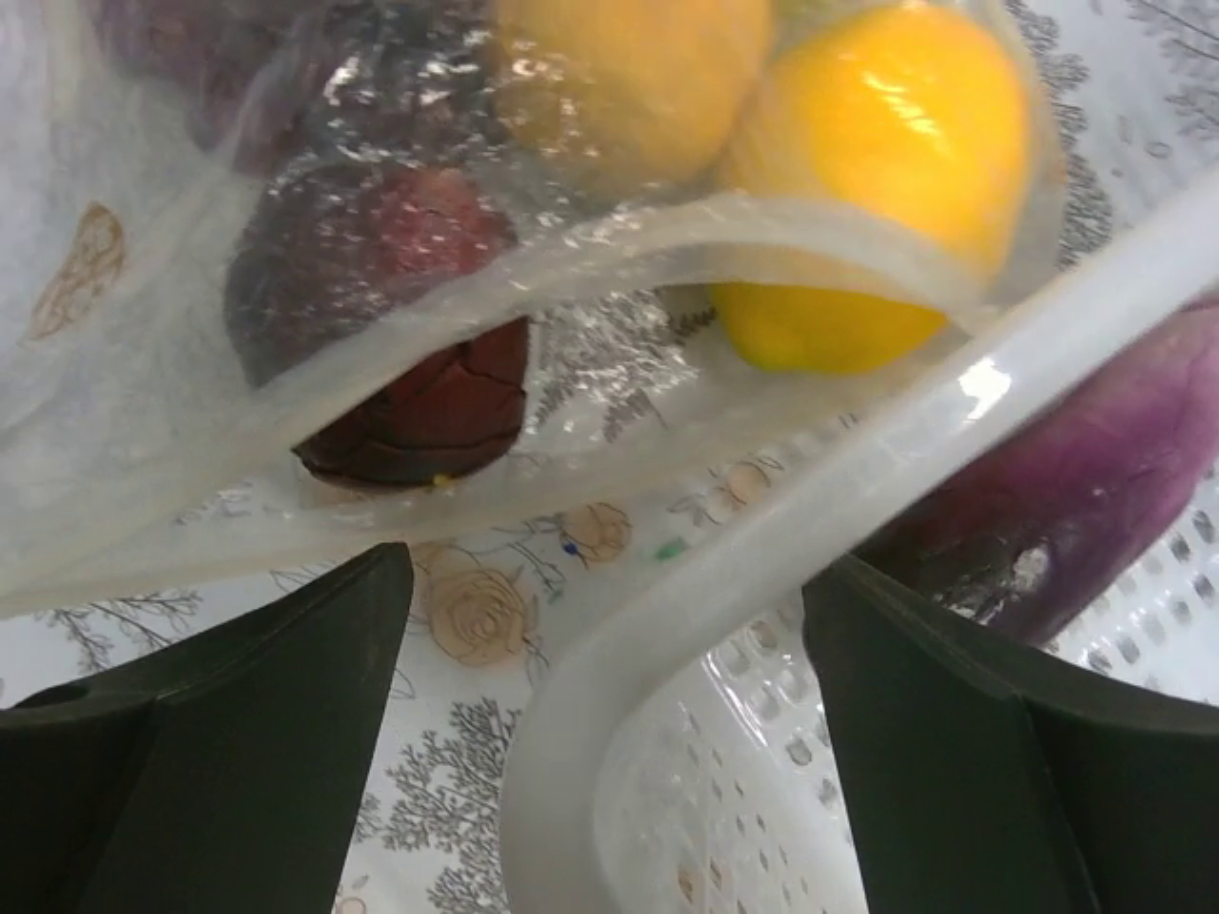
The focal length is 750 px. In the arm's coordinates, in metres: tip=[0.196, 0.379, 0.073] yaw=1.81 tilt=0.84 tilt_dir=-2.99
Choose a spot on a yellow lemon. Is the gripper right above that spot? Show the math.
Yellow lemon: at (896, 115)
Going straight down, the gripper lands at: (586, 528)
Error right in the image ≈ 0.057 m
Error up in the image ≈ 0.088 m
Image right, in the arm's axes = (cos(yaw), sin(yaw)) = (cos(1.81), sin(1.81)) = (-0.237, 0.972)
Image up, in the arm's axes = (-sin(yaw), cos(yaw)) = (-0.972, -0.237)
Move = error right · image right + error up · image up = 0.057 · (-0.237, 0.972) + 0.088 · (-0.972, -0.237) = (-0.099, 0.035) m
New position = tip + move = (0.196, 0.379) + (-0.099, 0.035) = (0.097, 0.414) m
Length of the move = √((-0.099)² + 0.035²) = 0.105 m
Lined up (within 0.02 m)? 0.105 ≥ 0.02, so no
